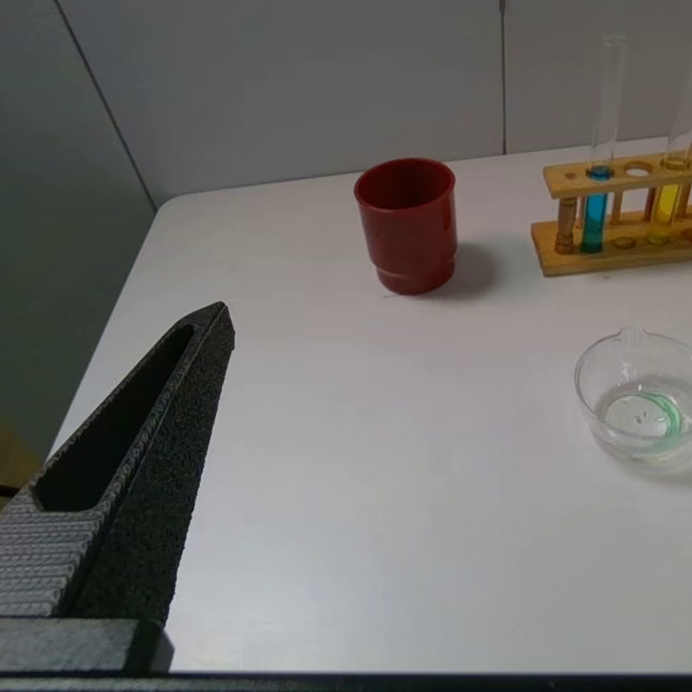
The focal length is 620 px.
Operator: Would you mind estimating how wide the dark red cup @ (405, 188) is? Roughly is fine. Reply in plain English.
Robot: About 3 inches, judging by the image.
Operator: Compute the real length of the dark red cup @ (405, 188). Roughly is fine. Reply in plain English.
Robot: 5 inches.
